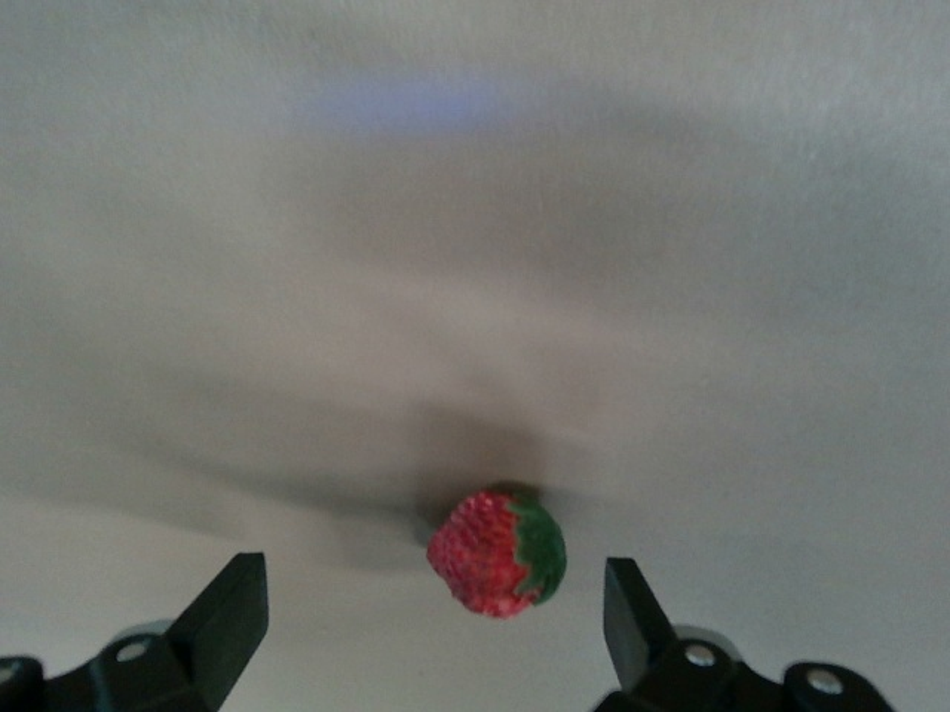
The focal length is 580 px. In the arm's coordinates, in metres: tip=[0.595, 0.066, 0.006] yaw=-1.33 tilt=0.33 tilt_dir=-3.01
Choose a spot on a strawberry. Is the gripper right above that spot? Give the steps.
Strawberry: pixel (499, 556)
Going straight down, the gripper lands at: (440, 567)
Offset right in the image ~ 0.016 m
Offset up in the image ~ 0.017 m
Image right, in the arm's axes = (cos(yaw), sin(yaw)) = (cos(-1.33), sin(-1.33)) = (0.238, -0.971)
Image up, in the arm's axes = (-sin(yaw), cos(yaw)) = (0.971, 0.238)
Move = offset right * image right + offset up * image up = 0.016 * (0.238, -0.971) + 0.017 * (0.971, 0.238) = (0.020, -0.011) m
Target = tip + move = (0.595, 0.066) + (0.020, -0.011) = (0.615, 0.055) m
Length of the move = sqrt(0.020**2 + (-0.011)**2) = 0.023 m
Lined up (within 0.02 m)? 0.023 >= 0.02, so no
